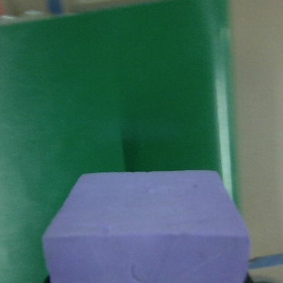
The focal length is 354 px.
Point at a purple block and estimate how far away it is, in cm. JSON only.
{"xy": [147, 245], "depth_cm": 11.4}
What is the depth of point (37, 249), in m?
0.198
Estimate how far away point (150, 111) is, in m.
0.184
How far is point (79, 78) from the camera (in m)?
0.181
